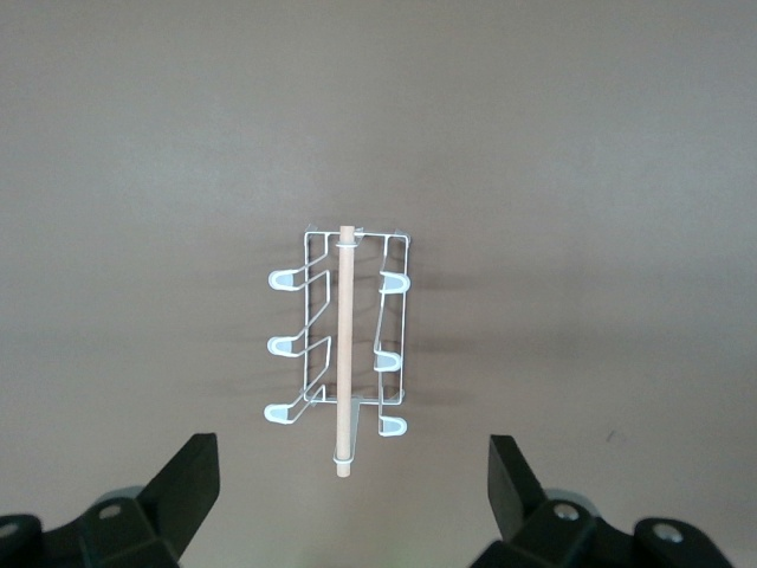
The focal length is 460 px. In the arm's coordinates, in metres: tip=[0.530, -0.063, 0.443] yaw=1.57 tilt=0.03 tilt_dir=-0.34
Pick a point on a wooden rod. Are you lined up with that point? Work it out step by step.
Wooden rod: pixel (345, 231)
Where the gripper would land: (378, 296)
Gap right in the picture ≈ -0.025 m
Gap up in the picture ≈ 0.084 m
Picture right, in the arm's axes = (cos(yaw), sin(yaw)) = (cos(1.57), sin(1.57)) = (0.001, 1.000)
Picture up, in the arm's axes = (-sin(yaw), cos(yaw)) = (-1.000, 0.001)
Move = gap right · picture right + gap up · picture up = -0.025 · (0.001, 1.000) + 0.084 · (-1.000, 0.001) = (-0.084, -0.025) m
Target = tip + move = (0.530, -0.063) + (-0.084, -0.025) = (0.446, -0.088) m
Distance to move = √((-0.084)² + (-0.025)²) = 0.088 m
Lined up (within 0.02 m)? 0.088 ≥ 0.02, so no
